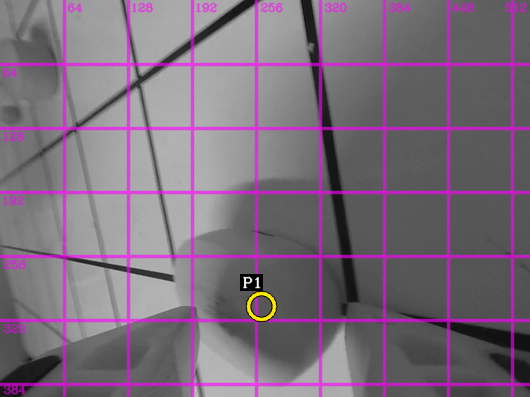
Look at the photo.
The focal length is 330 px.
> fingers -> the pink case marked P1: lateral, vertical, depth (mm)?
left: 3 mm, up: 8 mm, back: 2 mm
